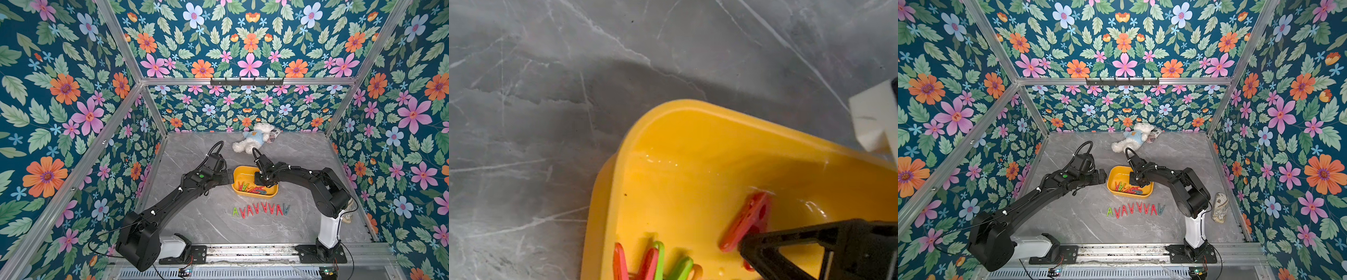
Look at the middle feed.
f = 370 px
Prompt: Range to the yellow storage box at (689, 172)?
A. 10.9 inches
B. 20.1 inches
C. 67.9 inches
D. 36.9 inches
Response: A. 10.9 inches

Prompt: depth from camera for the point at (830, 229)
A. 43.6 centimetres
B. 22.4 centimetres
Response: B. 22.4 centimetres

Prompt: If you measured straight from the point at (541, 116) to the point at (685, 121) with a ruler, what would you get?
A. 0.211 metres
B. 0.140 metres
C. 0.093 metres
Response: C. 0.093 metres

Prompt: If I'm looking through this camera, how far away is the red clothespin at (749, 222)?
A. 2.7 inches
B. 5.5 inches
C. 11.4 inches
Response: C. 11.4 inches

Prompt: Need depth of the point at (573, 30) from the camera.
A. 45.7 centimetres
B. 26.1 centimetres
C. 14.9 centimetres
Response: B. 26.1 centimetres

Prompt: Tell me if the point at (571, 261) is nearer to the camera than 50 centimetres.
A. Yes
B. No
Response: A. Yes

